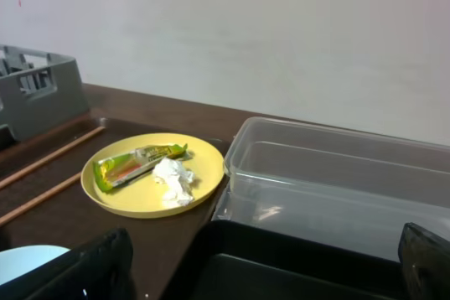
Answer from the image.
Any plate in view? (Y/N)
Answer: Y
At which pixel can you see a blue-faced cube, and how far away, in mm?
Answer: Not in the image
